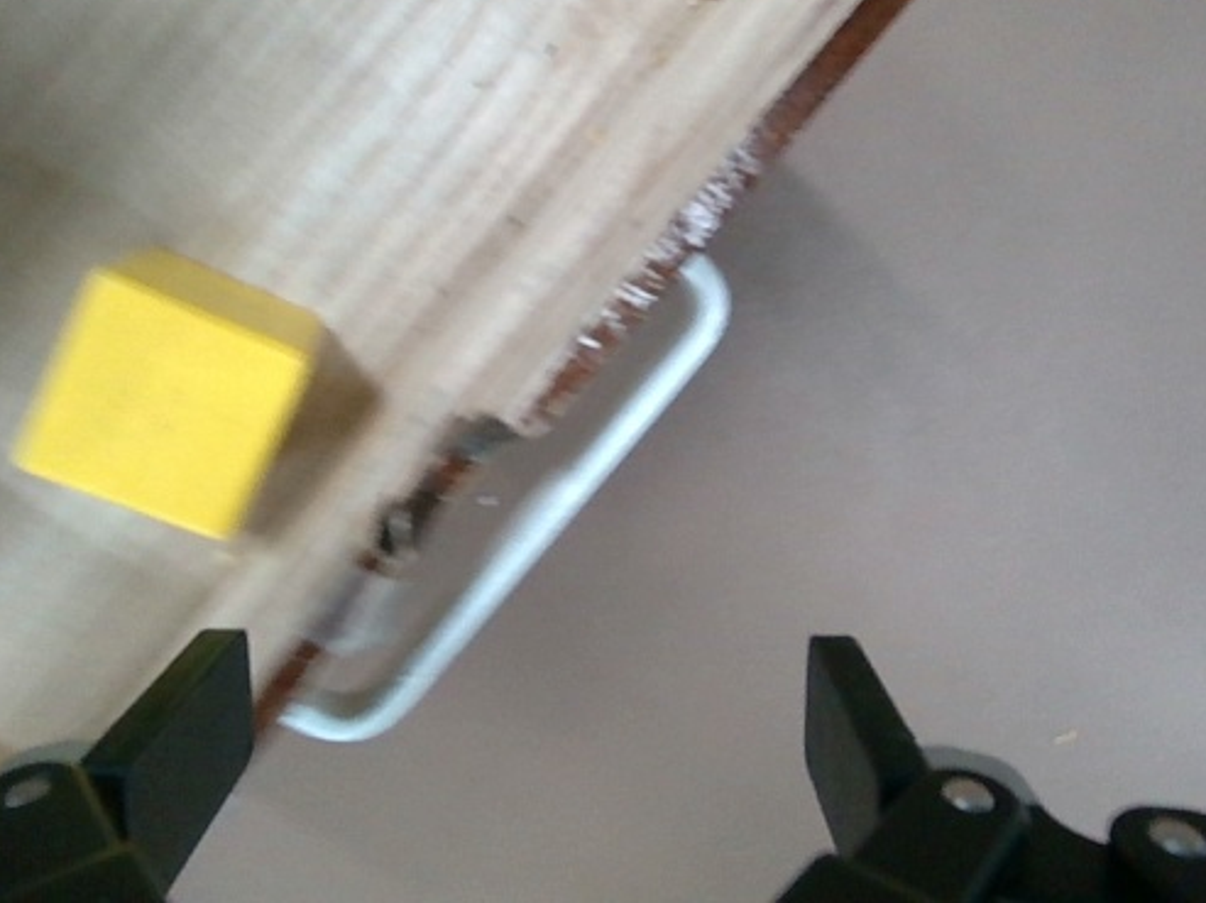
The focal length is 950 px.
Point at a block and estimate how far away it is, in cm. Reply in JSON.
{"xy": [179, 365], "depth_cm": 20.8}
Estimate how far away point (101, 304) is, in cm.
20.4
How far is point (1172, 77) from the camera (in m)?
0.414
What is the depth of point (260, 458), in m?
0.215
